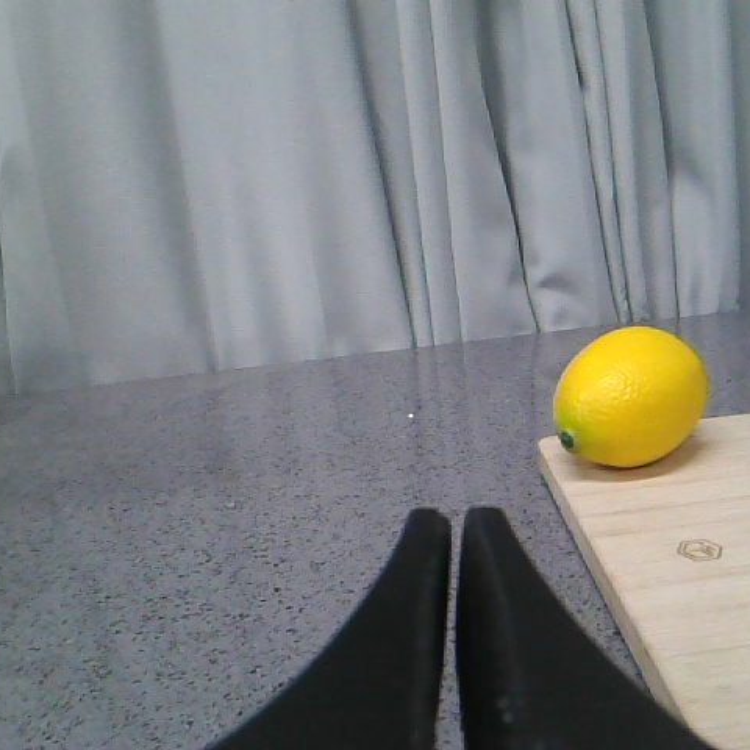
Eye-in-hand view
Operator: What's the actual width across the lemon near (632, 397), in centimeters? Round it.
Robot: 7
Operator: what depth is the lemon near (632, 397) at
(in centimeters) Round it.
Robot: 36
